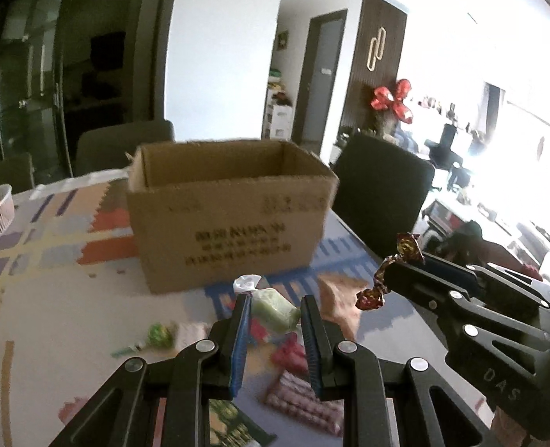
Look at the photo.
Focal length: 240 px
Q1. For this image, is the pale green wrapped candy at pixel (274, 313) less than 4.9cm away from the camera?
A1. No.

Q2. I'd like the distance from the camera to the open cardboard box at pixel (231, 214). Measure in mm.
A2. 243mm.

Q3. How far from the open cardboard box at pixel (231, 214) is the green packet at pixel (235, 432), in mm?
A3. 214mm.

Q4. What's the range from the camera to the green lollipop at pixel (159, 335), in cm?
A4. 21.0cm.

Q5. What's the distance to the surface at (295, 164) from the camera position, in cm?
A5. 36.2cm.

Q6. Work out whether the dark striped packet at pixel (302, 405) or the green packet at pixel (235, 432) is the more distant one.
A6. The dark striped packet.

